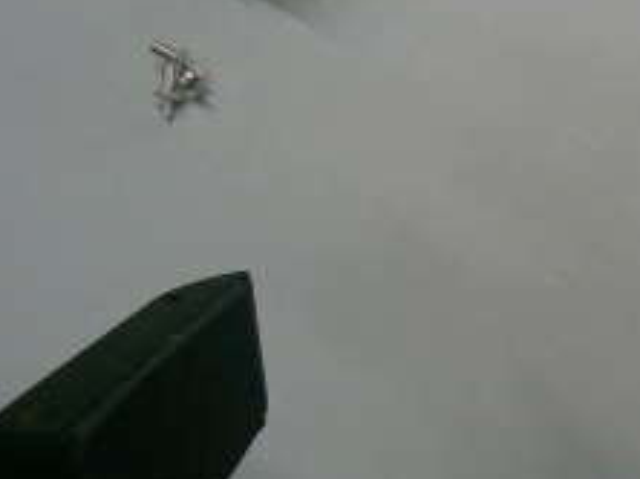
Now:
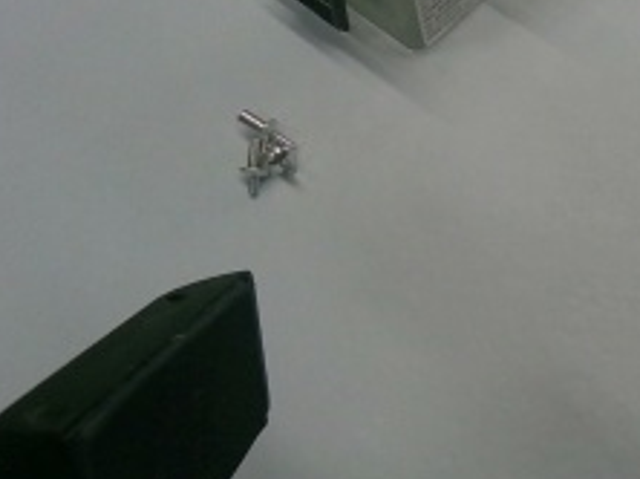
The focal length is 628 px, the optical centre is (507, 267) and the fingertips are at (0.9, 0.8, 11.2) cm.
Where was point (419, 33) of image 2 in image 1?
out of view
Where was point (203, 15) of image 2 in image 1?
out of view
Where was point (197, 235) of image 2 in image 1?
[114, 156]
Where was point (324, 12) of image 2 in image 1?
out of view
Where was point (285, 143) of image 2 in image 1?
[197, 70]
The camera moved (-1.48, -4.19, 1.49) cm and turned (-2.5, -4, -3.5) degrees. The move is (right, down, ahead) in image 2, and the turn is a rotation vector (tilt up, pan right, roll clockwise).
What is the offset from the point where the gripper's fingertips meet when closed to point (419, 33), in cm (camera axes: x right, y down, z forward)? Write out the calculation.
In image 1: out of view, so can't triangulate
Depth ~ 20.1 cm
Right of the camera = (x - centre x) * depth / focal length = (419 - 507) * 20.1 / 628 = -2.8 cm
Down from the camera = (y - centre y) * depth / focal length = (33 - 267) * 20.1 / 628 = -7.5 cm
From the fingertips = (right, down, depth) - fingertips = (-2.8, -7.5, 20.1) - (0.9, 0.8, 11.2) = (-3.7, -8.3, 8.9) cm
Between the fingers? no
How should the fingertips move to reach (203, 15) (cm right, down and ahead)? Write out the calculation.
In image 1: out of view, so can't triangulate
Depth ~ 22.4 cm
Right of the camera ~ -11.0 cm
Down from the camera ~ -9.0 cm
From the fingertips = (right, down, depth) - fingertips = (-11.0, -9.0, 22.4) - (0.9, 0.8, 11.2) = (-11.9, -9.8, 11.2) cm
Between the fingers? no
